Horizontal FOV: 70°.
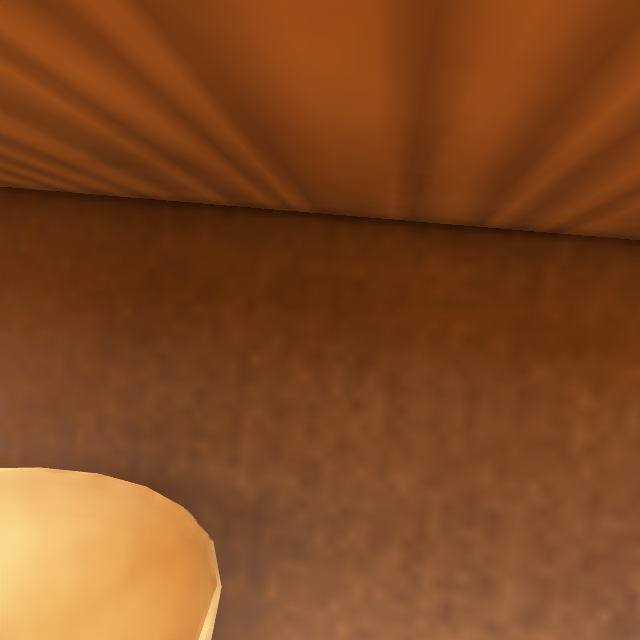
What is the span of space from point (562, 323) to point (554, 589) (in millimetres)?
241

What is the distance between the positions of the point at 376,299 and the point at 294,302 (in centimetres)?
7.8

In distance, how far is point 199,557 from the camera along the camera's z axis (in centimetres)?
29.6

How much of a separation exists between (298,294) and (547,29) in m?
0.326

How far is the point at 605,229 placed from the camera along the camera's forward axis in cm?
36.5

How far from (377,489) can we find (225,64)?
1.238ft

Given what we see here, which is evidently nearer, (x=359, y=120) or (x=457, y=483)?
(x=359, y=120)

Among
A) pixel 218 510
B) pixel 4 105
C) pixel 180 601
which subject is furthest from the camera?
pixel 218 510

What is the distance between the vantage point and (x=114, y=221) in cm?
46.0

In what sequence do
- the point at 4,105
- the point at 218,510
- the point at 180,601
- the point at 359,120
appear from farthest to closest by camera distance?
the point at 218,510 → the point at 180,601 → the point at 4,105 → the point at 359,120

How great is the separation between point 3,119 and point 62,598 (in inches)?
13.77

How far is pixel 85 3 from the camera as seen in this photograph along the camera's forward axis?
0.138 metres

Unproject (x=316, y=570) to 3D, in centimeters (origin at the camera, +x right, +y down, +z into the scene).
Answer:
(-0.3, 24.3, 44.1)

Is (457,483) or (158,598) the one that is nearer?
(158,598)

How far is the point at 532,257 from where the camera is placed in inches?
15.91

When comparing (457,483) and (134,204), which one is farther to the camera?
(134,204)

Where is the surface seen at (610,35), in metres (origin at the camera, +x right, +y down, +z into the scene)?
(0.080, -0.079, 0.125)

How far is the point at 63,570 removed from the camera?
362 millimetres

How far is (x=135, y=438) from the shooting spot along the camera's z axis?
464 mm

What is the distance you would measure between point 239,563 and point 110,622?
13.2 cm

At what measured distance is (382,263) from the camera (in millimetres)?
423

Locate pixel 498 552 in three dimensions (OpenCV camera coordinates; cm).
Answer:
(16.4, 21.3, 41.6)

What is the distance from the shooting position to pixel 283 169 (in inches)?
11.59
